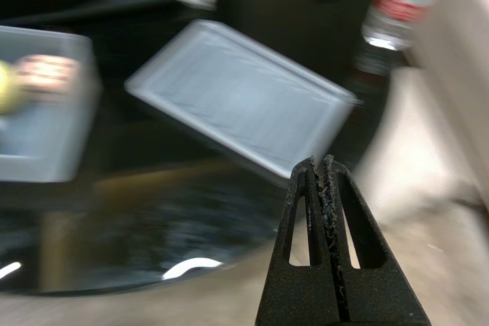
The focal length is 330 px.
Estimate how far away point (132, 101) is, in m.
0.46
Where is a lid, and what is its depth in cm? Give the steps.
Position in the image: (240, 101)
Opposite edges: (164, 46), (327, 147)
Span in pixels = √((327 - 164)² + (147 - 46)²) = 192 px
Real span ≈ 30.3 cm
Distance from the camera = focal length × real span / span in pixels = 330 × 30.3 / 192 = 52.1 cm
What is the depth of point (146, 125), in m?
0.45
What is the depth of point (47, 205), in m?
0.38
